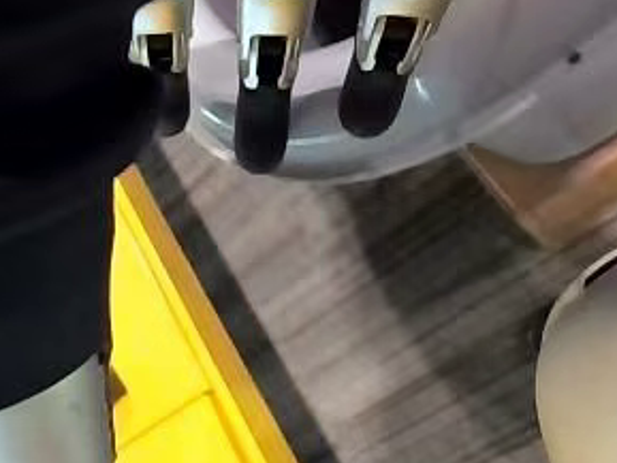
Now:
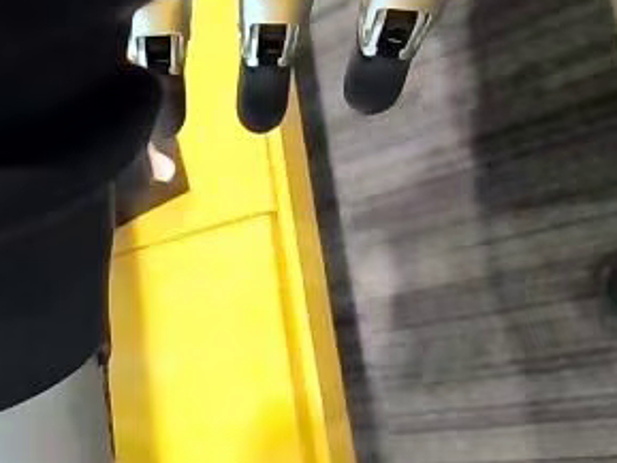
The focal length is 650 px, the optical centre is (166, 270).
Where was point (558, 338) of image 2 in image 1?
[517, 409]
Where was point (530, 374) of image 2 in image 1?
[508, 453]
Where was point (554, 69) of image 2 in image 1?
[406, 173]
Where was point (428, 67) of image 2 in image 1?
[301, 201]
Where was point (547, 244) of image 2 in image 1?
[468, 326]
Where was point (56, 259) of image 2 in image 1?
on the gripper
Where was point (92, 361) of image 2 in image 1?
on the gripper
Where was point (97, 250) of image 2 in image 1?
on the gripper
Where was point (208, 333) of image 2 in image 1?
out of view
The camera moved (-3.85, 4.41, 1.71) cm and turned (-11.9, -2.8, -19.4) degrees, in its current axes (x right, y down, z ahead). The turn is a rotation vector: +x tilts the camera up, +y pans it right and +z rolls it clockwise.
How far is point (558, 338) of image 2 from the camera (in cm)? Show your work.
Same point in image 1: (517, 409)
Lens distortion: small
Corrected for the turn = (517, 409) rotated by (11.9, 2.8, 19.4) degrees = (500, 388)
Shift in x = 500 - 558 = -58 px
Pixels from centre = 500 - 166 = 334 px
Depth = (focal length * move right - pixels from centre * move ahead) / shift = (650 * (-3.85) - 334 * 1.71) / (-58) = (-2502.5 - 571.14) / (-58) = -3073.64 / (-58) = 53.0 cm
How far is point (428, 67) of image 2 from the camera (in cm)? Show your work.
Same point in image 1: (301, 201)
Lens distortion: small
Corrected for the turn = (301, 201) rotated by (11.9, 2.8, 19.4) degrees = (379, 118)
Shift in y = 118 - 67 = 51 px
Pixels from centre = 118 - 270 = -152 px
Depth = (focal length * move down - pixels from centre * move ahead) / shift = (650 * 4.41 - (-152) * 1.71) / 51 = (2866.5 - (-259.92)) / 51 = 3126.42 / 51 = 61.3 cm
